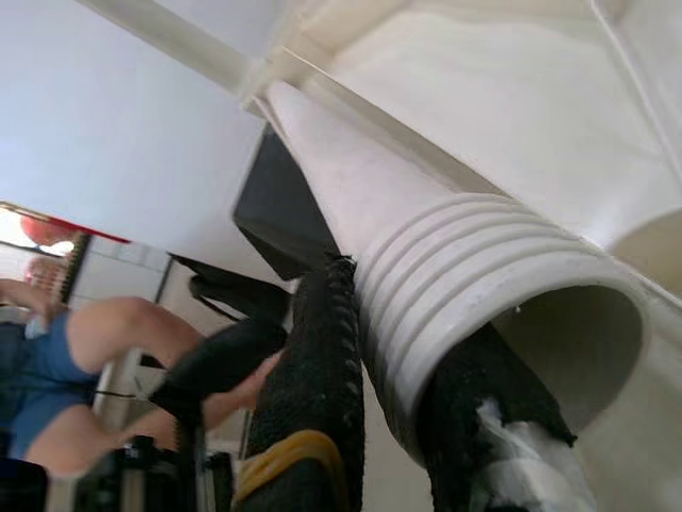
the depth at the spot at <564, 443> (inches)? Approximately 2.4 in.
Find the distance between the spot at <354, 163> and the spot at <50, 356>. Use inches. Approximately 43.8 in.
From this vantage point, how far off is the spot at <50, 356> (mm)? Approximately 982 mm.
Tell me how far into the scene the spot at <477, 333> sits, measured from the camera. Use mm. Approximately 62 mm.
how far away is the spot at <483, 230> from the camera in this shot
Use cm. Approximately 7.1 cm.
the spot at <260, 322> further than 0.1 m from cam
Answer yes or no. Yes.
